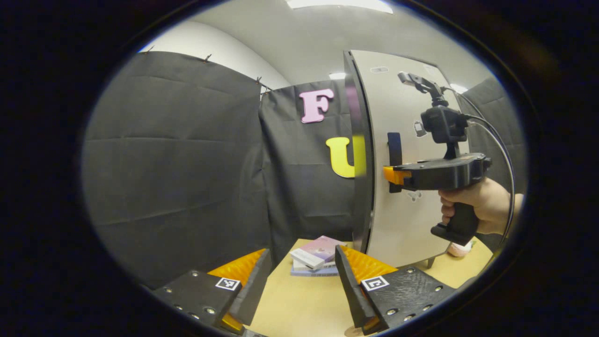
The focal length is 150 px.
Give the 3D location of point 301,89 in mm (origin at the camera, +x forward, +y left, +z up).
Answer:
(1105, -19, 787)

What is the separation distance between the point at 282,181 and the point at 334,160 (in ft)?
1.300

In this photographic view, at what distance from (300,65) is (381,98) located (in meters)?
2.663

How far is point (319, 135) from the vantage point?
102.9 centimetres

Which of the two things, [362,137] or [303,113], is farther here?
[303,113]

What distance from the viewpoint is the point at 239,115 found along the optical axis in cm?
93.3

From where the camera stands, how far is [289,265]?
60.3 cm

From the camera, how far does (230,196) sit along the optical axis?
0.825 m

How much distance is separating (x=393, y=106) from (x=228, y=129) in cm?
89.3

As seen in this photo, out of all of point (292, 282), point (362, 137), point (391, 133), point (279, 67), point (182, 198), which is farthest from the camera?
point (279, 67)

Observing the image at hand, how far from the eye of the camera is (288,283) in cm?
46.4

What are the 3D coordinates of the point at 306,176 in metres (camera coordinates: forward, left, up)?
(1.005, -0.049, -0.044)

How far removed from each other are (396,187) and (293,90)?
119.6 cm

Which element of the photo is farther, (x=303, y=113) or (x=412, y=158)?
(x=303, y=113)

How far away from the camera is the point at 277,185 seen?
3.439 ft

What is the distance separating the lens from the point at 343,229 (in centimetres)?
92.8

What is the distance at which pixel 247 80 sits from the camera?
101.1 centimetres

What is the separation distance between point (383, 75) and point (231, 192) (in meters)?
0.969

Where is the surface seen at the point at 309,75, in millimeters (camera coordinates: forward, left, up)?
(2451, -204, 2171)

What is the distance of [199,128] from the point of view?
2.197 ft

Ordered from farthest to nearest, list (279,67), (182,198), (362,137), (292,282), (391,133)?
(279,67) → (182,198) → (292,282) → (362,137) → (391,133)

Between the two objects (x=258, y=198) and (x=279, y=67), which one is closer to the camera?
(x=258, y=198)

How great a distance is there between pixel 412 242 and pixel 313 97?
1.210 m
